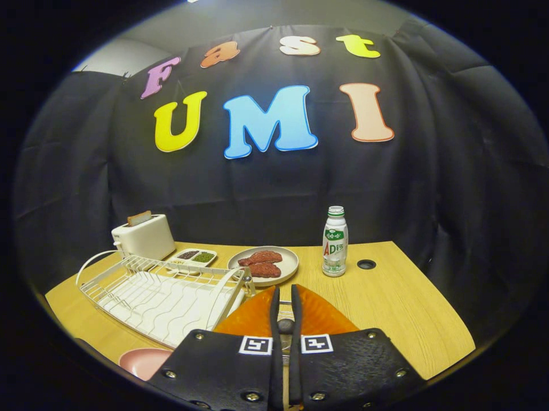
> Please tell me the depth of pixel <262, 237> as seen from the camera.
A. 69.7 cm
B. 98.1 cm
A. 69.7 cm
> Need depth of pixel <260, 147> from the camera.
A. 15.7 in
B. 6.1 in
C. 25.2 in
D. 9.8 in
C. 25.2 in
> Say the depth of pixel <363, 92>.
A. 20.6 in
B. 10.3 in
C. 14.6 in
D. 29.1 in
A. 20.6 in
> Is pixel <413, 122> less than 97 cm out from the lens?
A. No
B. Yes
B. Yes
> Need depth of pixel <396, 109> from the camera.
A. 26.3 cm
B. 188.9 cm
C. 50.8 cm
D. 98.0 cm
C. 50.8 cm
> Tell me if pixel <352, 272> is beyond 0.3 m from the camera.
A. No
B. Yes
B. Yes
